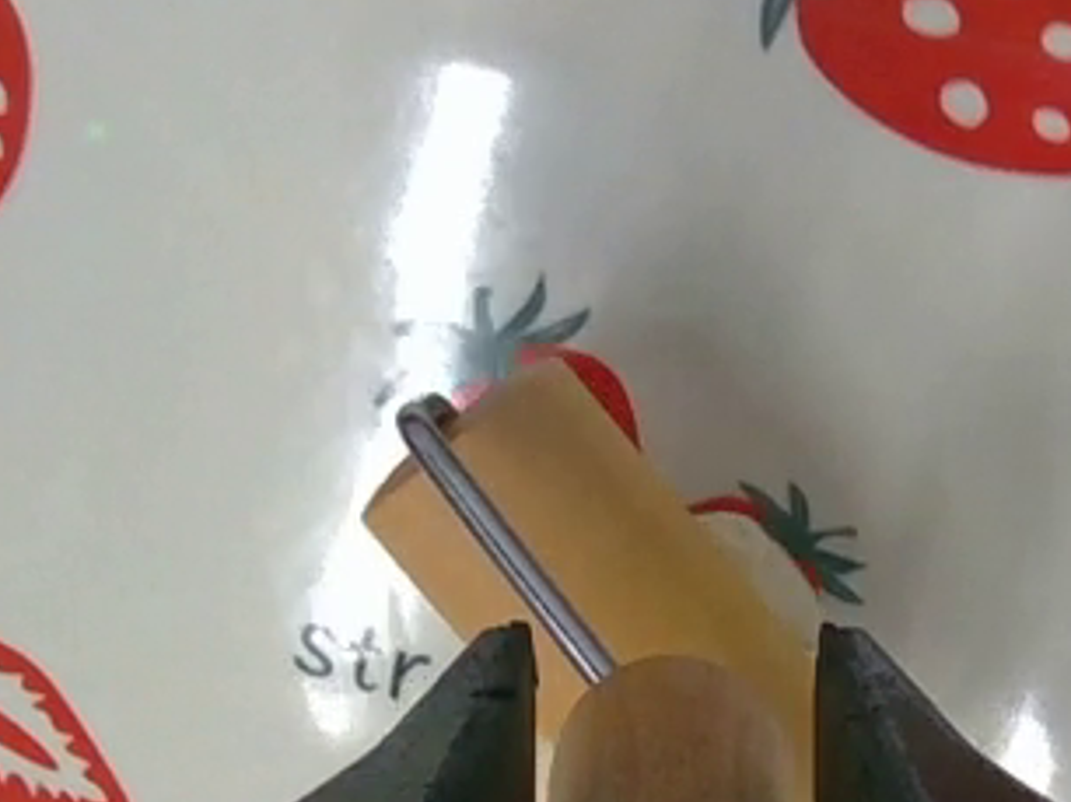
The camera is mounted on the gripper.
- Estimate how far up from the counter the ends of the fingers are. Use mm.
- 130 millimetres.
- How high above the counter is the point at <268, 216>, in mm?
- 0 millimetres.
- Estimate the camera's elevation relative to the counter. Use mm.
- 268 millimetres.
